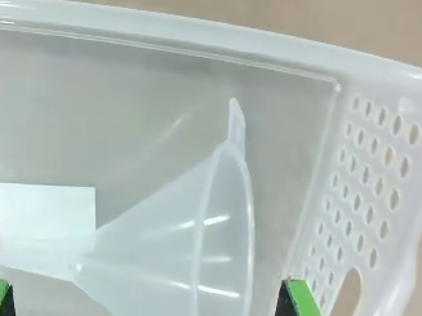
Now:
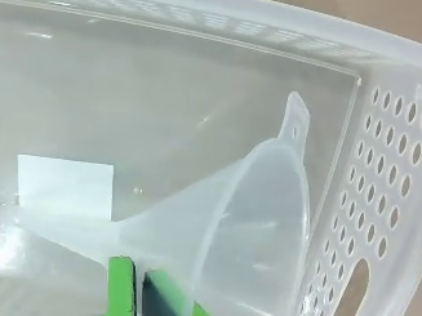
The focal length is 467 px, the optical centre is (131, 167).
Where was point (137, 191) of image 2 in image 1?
[120, 211]
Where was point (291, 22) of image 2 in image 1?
[280, 50]
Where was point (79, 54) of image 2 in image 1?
[51, 77]
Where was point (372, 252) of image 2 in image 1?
[363, 262]
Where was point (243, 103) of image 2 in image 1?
[222, 117]
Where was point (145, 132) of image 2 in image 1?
[124, 151]
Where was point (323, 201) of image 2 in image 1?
[306, 208]
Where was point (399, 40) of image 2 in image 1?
[388, 62]
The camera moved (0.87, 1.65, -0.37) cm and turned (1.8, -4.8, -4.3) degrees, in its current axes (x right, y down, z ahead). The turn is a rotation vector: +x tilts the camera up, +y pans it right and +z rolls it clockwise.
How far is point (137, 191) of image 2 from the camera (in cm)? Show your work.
Same point in image 1: (120, 211)
Lens distortion: small
With the camera's turn undone = (120, 211) rotated by (-1.8, 4.8, 4.3) degrees = (155, 226)
Shift in y = 226 − 191 = 35 px
Pixels from centre = 226 − 167 = 59 px
Depth = (focal length × move down − pixels from centre × move ahead) / shift = (467 × 1.65 − 59 × (-0.37)) / 35 = (770.55 − (-21.83)) / 35 = 792.38 / 35 = 22.6 cm
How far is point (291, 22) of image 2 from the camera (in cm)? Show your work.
Same point in image 1: (280, 50)
Lens distortion: too large to triangulate
Depth by eye ≈ 12.6 cm
